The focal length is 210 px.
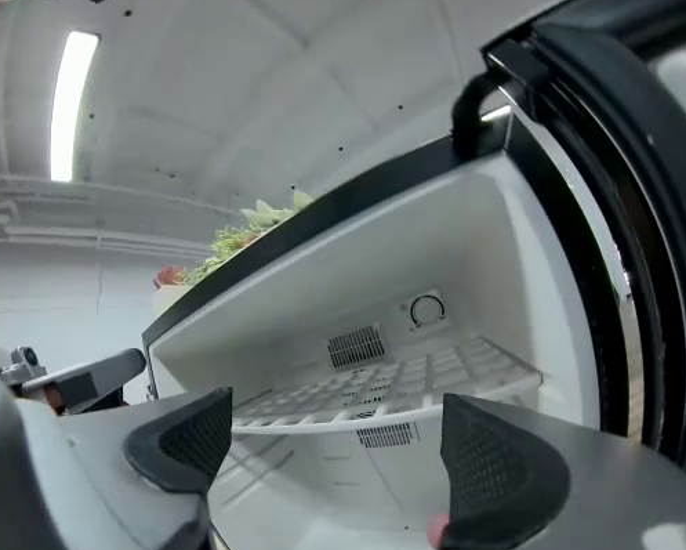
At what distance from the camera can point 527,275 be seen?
0.273 ft

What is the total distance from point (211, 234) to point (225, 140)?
1502 mm

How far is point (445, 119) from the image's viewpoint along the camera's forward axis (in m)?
2.94

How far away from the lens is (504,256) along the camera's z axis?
0.10 m

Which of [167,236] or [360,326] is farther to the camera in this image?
[167,236]

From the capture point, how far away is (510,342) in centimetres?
13.0

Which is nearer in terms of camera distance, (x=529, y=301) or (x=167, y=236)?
(x=529, y=301)

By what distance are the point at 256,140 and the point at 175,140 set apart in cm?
107.8

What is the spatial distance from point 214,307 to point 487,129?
0.664 ft

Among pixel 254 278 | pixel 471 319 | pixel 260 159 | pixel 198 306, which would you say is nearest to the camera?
pixel 254 278

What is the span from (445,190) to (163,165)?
3.63 meters

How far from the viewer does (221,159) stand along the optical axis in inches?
103.62

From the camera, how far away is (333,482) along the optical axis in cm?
28.8

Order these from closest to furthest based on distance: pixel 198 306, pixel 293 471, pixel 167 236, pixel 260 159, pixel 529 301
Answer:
pixel 529 301 → pixel 198 306 → pixel 293 471 → pixel 167 236 → pixel 260 159

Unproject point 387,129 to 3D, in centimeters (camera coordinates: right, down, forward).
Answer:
(73.0, -242.4, 311.9)

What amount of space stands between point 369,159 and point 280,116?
1700 mm

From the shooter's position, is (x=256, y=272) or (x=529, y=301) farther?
(x=256, y=272)

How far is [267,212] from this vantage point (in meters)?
0.20

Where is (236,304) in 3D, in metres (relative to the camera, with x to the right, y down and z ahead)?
(-0.080, 0.021, 0.146)

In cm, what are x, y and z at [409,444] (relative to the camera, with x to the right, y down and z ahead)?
(10.6, 26.0, 25.6)

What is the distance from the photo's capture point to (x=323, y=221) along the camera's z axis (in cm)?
11.2

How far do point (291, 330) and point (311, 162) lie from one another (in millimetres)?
3670

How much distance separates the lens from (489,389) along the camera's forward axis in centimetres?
9.1
